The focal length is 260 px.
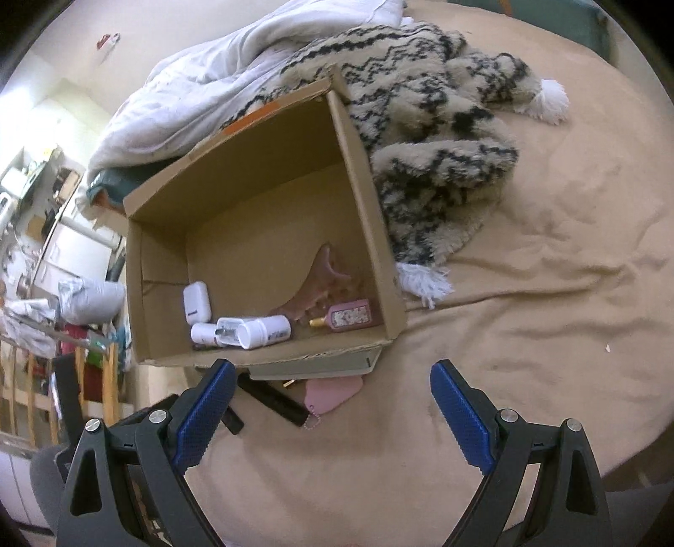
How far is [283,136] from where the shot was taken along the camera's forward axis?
0.647 feet

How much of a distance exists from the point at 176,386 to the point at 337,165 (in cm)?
36.4

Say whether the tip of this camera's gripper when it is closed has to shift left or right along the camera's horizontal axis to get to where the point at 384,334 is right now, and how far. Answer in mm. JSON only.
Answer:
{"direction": "right", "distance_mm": 30}

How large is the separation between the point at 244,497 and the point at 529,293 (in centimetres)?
36.3

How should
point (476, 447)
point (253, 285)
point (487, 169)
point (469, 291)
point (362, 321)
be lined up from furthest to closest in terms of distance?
1. point (253, 285)
2. point (362, 321)
3. point (469, 291)
4. point (487, 169)
5. point (476, 447)

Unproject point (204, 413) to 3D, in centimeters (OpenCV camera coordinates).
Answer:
(-4.7, 4.4, 7.8)

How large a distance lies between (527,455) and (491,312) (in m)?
0.165

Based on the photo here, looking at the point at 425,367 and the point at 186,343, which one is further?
the point at 186,343

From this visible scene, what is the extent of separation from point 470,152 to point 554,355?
0.604 feet

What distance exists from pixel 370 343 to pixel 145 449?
0.120m

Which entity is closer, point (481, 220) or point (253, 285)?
point (481, 220)

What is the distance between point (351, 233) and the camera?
0.817ft

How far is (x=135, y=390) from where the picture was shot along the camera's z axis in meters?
1.120

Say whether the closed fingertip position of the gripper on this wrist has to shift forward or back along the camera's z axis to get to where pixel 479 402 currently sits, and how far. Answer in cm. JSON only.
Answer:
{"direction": "back", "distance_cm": 5.4}

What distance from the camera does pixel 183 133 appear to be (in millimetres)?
433

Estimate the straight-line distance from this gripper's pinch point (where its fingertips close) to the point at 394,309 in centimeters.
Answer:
5.0

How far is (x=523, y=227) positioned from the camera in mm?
198

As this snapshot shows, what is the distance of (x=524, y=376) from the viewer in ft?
0.532

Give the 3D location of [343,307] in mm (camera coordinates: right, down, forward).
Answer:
(8, 14, 240)

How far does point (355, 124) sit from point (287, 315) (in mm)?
237

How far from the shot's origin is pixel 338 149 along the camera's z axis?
231 millimetres

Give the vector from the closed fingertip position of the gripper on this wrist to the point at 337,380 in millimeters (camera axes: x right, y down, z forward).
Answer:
(1, 41, 88)

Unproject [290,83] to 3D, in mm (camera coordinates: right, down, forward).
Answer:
(-75, -350, 326)

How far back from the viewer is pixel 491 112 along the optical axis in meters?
0.247

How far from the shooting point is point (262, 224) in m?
0.289

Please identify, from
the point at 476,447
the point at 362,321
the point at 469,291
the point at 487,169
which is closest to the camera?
the point at 476,447

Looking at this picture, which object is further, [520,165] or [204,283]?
[204,283]
